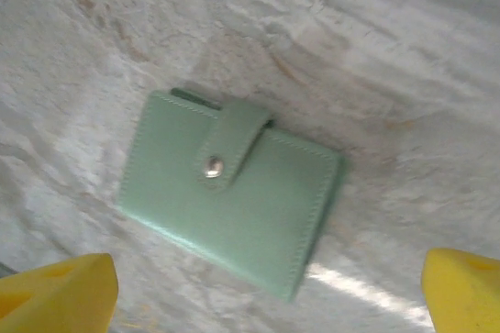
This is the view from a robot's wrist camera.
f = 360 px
How far must you still advance to be level with the small metal snap (centimeters)? Answer in a sentence. The gripper's remaining advance to be level with the small metal snap is 7.8 cm.
Right or left: which way to slide the gripper toward the card holder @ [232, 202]? Answer in a sentence. Compared with the jaws, the card holder is off to the left.
hand lined up w/ the small metal snap to within 2 cm? Nope
The card holder is how far from the camera (centimeters)? Answer in a sentence. The camera's distance to the card holder comes out to 17.2 cm.
